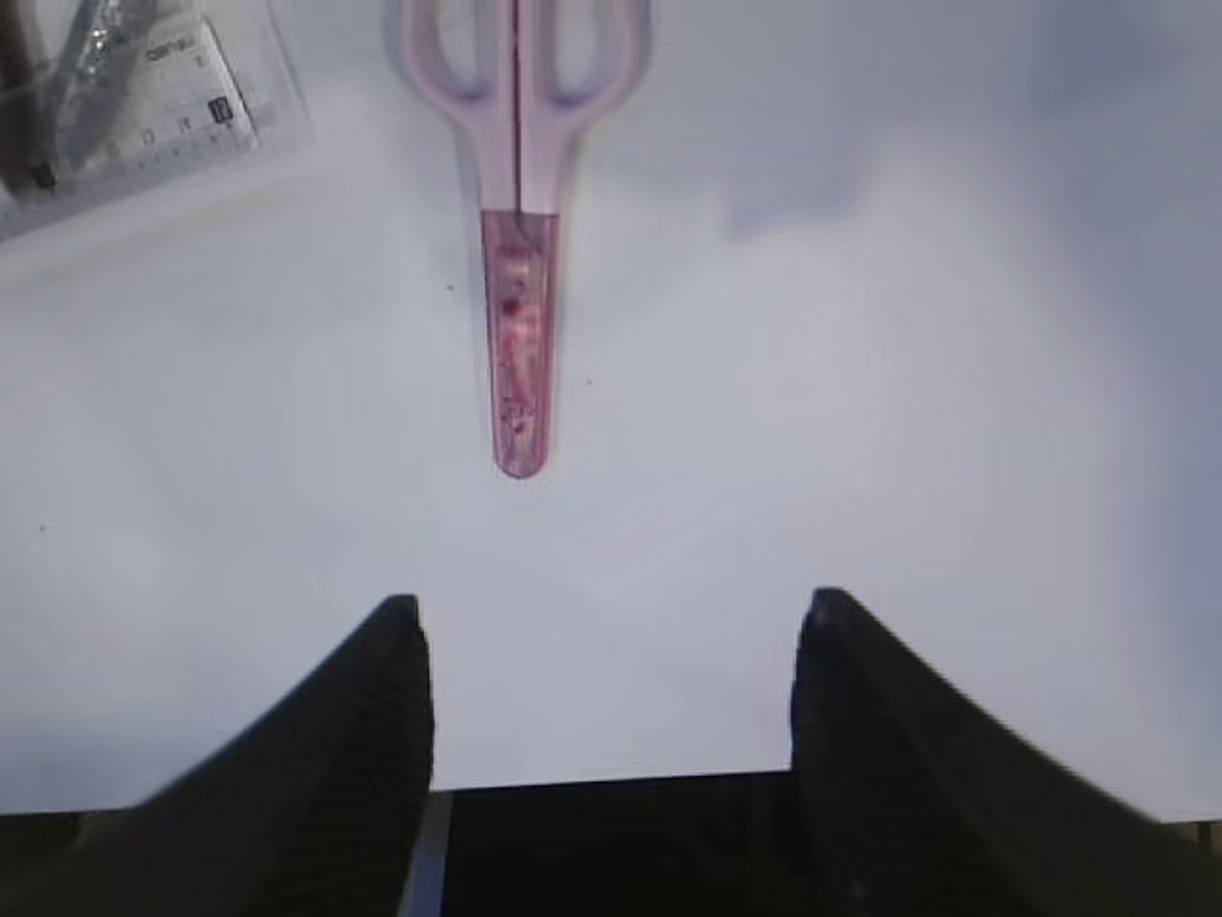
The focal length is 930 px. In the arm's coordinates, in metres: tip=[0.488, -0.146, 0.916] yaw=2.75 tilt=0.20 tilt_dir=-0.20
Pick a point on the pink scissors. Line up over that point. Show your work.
Pink scissors: pixel (514, 232)
Where the gripper would land: (694, 310)
Gap right in the picture: about -0.042 m
Gap up in the picture: about 0.018 m
Picture right, in the arm's axes = (cos(yaw), sin(yaw)) = (cos(2.75), sin(2.75)) = (-0.924, 0.382)
Picture up, in the arm's axes = (-sin(yaw), cos(yaw)) = (-0.382, -0.924)
Move = gap right * picture right + gap up * picture up = -0.042 * (-0.924, 0.382) + 0.018 * (-0.382, -0.924) = (0.032, -0.033) m
Goal = tip + move = (0.488, -0.146) + (0.032, -0.033) = (0.520, -0.179) m
Distance to move = sqrt(0.032^2 + (-0.033)^2) = 0.046 m
Lined up before the move (within 0.02 m)? 0.046 >= 0.02, so no
